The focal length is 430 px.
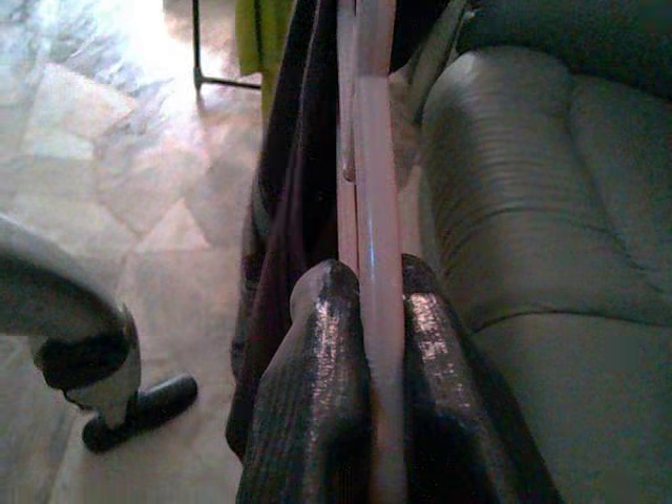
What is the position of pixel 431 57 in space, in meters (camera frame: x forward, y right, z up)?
(1.024, 0.239, 0.469)

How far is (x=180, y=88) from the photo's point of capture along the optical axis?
1215 millimetres

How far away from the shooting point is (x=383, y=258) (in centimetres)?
6.8

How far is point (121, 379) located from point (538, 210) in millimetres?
569

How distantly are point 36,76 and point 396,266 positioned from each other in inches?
58.43

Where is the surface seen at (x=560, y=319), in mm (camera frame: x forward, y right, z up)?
(469, 255, -80)

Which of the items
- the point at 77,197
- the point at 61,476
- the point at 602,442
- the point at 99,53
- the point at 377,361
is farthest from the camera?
the point at 99,53

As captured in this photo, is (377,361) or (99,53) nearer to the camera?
(377,361)

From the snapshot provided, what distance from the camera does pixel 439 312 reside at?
0.067 metres

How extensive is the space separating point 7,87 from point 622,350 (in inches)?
58.82

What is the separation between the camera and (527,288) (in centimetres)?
49.2

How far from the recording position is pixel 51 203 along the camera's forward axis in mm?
952

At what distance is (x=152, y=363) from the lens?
78.2cm

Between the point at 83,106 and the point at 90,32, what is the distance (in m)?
0.367

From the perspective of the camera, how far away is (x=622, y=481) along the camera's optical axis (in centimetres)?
38.8

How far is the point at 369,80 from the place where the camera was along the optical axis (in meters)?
0.075
